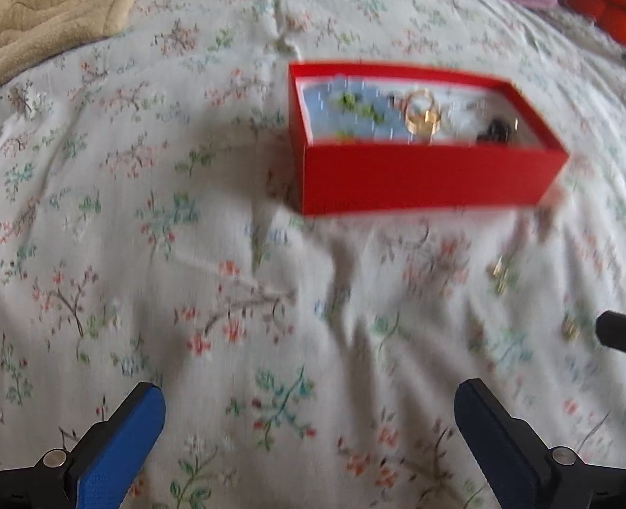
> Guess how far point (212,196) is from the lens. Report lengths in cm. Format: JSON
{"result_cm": 20.2}
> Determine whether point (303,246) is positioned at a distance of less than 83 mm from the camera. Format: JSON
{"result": false}
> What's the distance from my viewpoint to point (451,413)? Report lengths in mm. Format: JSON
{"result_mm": 145}
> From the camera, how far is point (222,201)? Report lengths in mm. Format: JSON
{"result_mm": 200}
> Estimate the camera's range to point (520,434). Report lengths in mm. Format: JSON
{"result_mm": 68}
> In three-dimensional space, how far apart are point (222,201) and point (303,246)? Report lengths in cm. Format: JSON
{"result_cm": 5.8}
